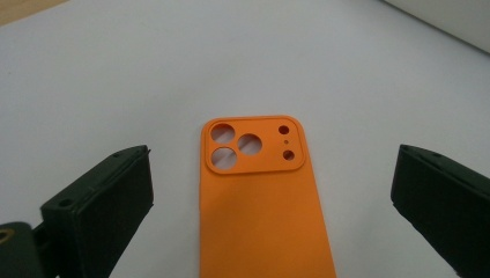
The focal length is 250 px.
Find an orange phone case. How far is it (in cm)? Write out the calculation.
Pixel: (264, 238)
Edges: (200, 196), (317, 196)
Size in pixels = 317 − 200 = 117 px
Real size ≈ 7.5 cm
Distance from the camera = focal length × real size ÷ size in pixels = 250 × 7.5 ÷ 117 = 16.0 cm
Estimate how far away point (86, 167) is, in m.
0.175
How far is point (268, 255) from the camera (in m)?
0.143
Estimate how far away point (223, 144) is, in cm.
17.7
